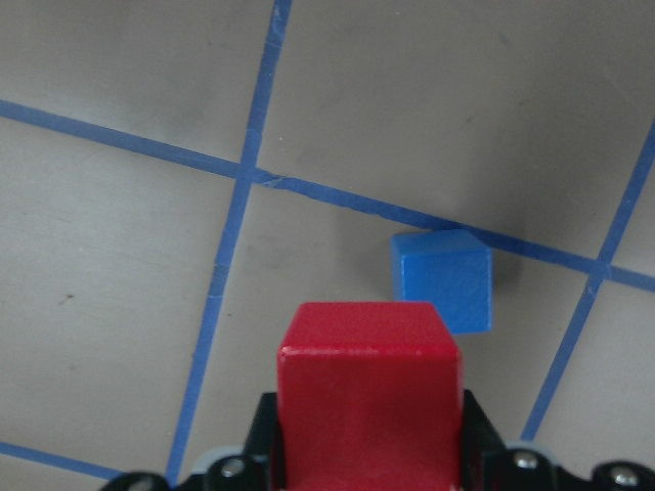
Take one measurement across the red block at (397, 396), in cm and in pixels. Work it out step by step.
Actual span: about 5.0 cm
Edge pixels: (278, 396), (462, 396)
Span in pixels = 462 - 278 = 184 px
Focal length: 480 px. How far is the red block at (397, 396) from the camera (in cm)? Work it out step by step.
Depth = focal length * actual span / span in pixels = 480 * 5.0 / 184 = 13.0 cm
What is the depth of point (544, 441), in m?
0.341
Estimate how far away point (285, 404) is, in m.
0.132
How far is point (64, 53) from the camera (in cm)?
28.0
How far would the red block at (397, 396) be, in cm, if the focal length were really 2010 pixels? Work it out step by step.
Depth = focal length * actual span / span in pixels = 2010 * 5.0 / 184 = 54.6 cm
